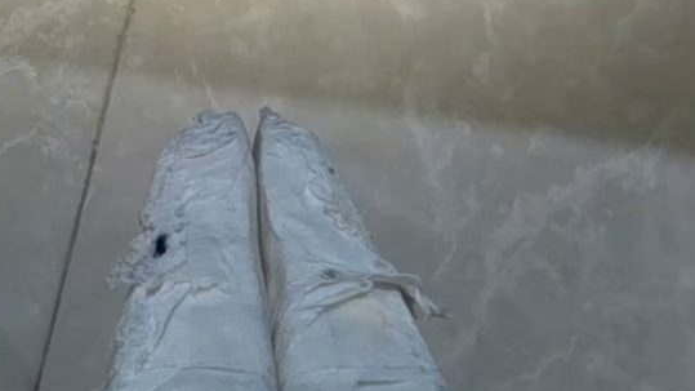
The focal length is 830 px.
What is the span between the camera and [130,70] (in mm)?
648

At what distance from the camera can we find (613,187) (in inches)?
26.63

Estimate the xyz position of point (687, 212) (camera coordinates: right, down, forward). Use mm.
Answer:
(247, 12, 678)

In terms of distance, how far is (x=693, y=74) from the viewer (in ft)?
2.377

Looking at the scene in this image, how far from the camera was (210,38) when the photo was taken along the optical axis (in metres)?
0.665

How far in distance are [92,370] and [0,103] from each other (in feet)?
0.745

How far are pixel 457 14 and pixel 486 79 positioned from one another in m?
0.061

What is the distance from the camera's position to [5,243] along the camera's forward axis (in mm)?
588

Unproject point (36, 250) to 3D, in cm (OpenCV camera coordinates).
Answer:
(-23.0, 4.1, 58.8)

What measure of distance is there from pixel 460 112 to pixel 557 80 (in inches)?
3.32

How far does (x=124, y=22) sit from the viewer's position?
0.662 m

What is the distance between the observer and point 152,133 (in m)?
0.635

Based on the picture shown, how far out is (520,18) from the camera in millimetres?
719

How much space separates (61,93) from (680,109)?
487mm

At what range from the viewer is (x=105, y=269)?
595mm

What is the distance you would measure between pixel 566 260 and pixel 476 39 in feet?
0.624

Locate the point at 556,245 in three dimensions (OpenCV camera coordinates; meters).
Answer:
(0.149, 0.037, 0.653)

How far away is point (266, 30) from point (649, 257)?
333mm
